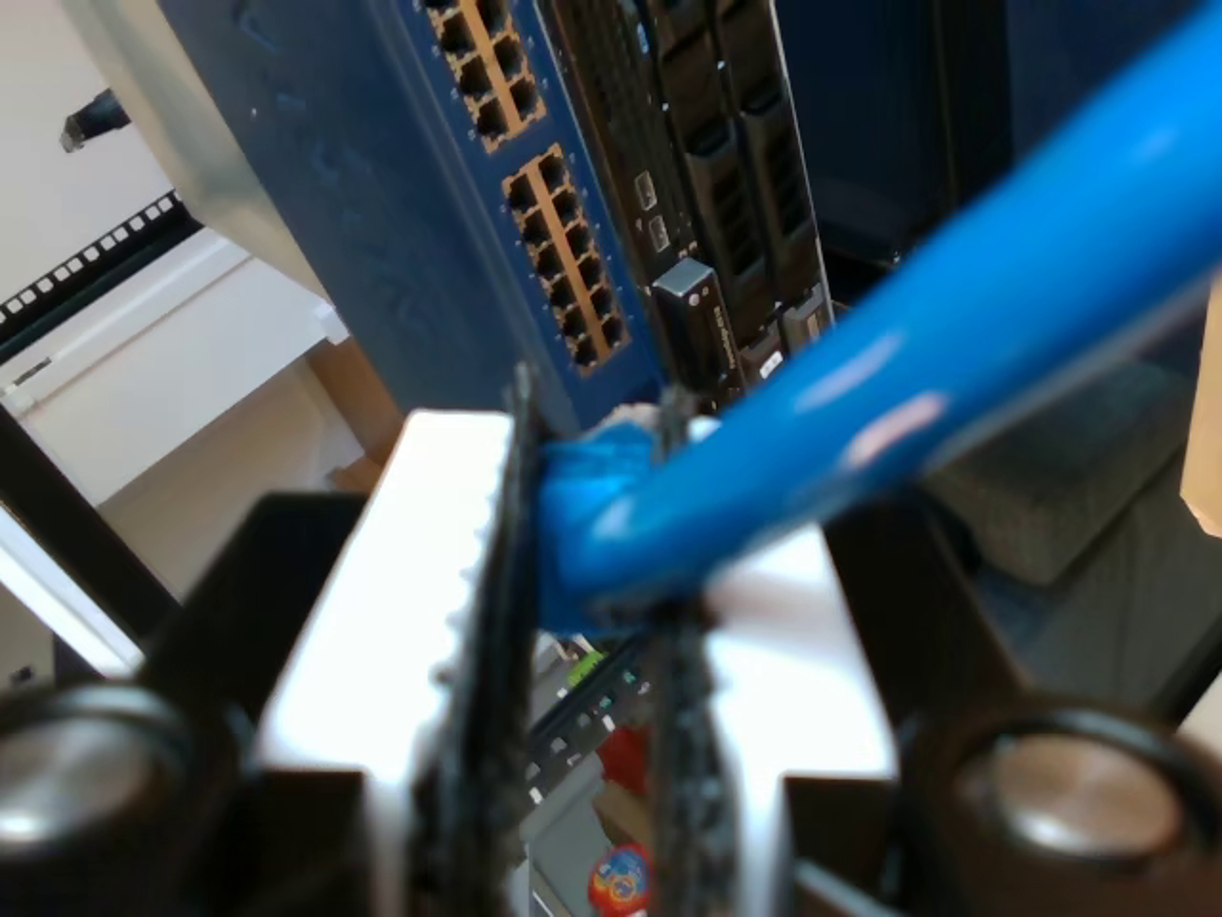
Question: Would a 0.012 meters slot accommodate the port @ (562, 247) widthwise?
[A] No [B] Yes
Answer: [A]

Question: Estimate the distance from the camera to the port @ (562, 247).
[A] 0.048 meters [B] 0.407 meters [C] 0.200 meters [D] 0.098 meters
Answer: [B]

